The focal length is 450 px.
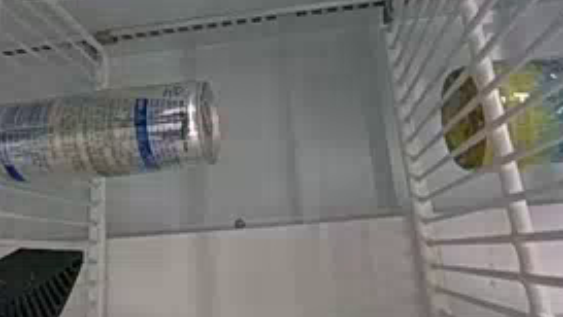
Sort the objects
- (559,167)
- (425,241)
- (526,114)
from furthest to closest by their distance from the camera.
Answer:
(559,167) > (425,241) > (526,114)

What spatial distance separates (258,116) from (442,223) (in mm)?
187

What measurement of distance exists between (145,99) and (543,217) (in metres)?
0.327

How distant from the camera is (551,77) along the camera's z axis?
24.2 centimetres

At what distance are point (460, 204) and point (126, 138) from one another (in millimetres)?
291

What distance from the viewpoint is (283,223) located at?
407mm

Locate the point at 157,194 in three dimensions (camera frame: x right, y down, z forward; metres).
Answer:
(-0.119, 0.034, 0.426)

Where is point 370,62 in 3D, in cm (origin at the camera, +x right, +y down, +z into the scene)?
(8.4, -9.3, 43.4)

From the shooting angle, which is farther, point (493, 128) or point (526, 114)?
point (526, 114)

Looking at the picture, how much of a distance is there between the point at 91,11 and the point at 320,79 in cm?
22.0

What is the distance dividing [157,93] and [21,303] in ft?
0.486

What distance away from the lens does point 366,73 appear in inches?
17.06

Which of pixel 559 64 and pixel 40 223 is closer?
pixel 559 64

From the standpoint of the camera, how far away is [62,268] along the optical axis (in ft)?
0.501

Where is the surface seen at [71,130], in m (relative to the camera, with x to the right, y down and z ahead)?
(-0.121, -0.016, 0.248)

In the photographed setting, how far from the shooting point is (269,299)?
0.385 metres

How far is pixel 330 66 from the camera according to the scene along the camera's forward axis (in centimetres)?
43.6

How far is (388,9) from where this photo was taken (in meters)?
0.398

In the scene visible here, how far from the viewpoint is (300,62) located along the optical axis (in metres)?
0.438

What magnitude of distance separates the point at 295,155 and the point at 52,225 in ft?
0.766

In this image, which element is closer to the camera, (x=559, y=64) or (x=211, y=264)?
(x=559, y=64)

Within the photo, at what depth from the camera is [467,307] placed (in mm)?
369

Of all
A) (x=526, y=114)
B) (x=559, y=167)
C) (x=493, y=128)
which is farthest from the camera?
(x=559, y=167)
